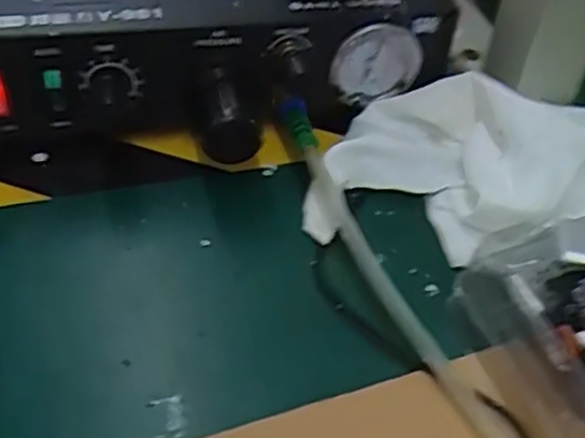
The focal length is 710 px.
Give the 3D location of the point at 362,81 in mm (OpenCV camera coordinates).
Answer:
(36, -70, 355)

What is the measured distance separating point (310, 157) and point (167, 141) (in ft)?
0.24

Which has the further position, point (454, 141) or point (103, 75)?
point (454, 141)

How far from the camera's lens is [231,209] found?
0.32 meters

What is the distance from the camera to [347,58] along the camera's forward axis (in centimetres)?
33.9

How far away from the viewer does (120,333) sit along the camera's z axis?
26.9 cm

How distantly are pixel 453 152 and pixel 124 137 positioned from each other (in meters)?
0.16

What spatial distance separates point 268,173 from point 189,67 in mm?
61

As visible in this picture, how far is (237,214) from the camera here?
0.32 metres

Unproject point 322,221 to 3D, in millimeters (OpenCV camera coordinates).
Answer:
(13, 1, 306)

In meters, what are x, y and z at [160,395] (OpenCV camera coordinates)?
(-0.047, 0.063, 0.253)

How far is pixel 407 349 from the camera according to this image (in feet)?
0.89

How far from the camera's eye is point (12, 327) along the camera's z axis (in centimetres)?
27.1

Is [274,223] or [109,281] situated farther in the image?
[274,223]

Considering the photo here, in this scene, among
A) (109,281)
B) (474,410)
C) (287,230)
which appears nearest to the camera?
(474,410)

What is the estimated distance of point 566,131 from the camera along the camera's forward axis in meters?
0.31

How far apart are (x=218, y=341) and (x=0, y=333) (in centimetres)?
8.1

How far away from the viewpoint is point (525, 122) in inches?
12.47

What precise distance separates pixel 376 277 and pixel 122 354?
0.10 metres

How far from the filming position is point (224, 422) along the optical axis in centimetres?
24.4

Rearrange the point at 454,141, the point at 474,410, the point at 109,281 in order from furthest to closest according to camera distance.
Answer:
the point at 454,141, the point at 109,281, the point at 474,410

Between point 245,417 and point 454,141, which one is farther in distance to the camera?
point 454,141

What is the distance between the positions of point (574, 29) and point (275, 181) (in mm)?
164
